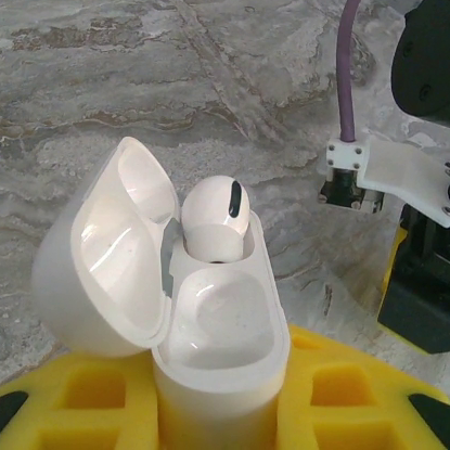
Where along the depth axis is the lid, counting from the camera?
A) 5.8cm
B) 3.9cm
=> A
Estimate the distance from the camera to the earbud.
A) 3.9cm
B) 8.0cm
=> B
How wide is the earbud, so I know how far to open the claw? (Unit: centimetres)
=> 1.3cm
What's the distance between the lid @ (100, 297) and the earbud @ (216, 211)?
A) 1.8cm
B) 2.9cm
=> B
